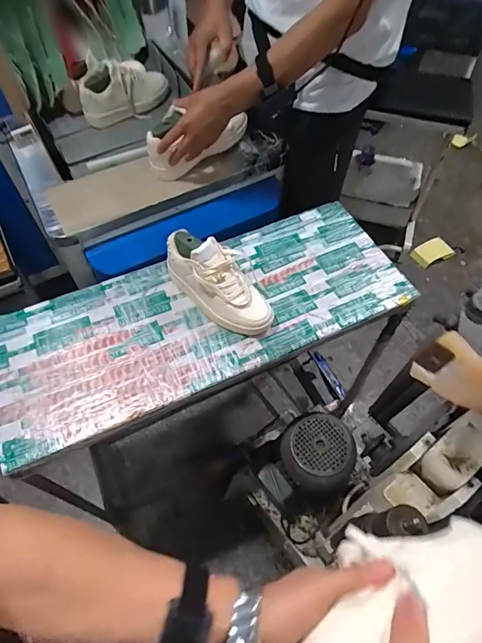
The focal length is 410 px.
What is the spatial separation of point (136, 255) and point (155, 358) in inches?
12.36

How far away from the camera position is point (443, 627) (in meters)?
0.281

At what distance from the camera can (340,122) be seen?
0.913m

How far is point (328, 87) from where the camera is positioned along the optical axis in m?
0.871

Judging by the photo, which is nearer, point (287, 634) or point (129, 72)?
point (287, 634)

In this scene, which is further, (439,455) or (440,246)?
(440,246)

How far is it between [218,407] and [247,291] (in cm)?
82.8

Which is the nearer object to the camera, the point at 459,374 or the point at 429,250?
the point at 459,374

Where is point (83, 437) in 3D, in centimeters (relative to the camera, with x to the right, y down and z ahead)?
(-26.7, 19.7, 69.0)

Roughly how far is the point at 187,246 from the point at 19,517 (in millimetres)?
559

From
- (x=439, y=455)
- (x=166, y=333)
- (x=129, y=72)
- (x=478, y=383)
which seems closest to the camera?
(x=478, y=383)

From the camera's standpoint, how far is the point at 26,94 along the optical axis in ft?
3.560

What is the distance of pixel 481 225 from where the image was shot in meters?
1.931

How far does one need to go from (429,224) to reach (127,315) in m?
1.598

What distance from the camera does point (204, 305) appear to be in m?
0.799

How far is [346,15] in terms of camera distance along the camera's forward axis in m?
0.701

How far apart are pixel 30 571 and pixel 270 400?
1.274m

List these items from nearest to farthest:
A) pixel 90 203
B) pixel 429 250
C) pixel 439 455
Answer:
1. pixel 439 455
2. pixel 90 203
3. pixel 429 250

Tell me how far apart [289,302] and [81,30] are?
1.038 m

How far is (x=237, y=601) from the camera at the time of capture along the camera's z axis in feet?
1.079

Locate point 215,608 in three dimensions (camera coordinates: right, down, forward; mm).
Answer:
(-20, 231, 326)

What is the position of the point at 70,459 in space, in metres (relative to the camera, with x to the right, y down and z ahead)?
(-0.586, 0.473, 1.396)

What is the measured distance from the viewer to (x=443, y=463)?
576mm
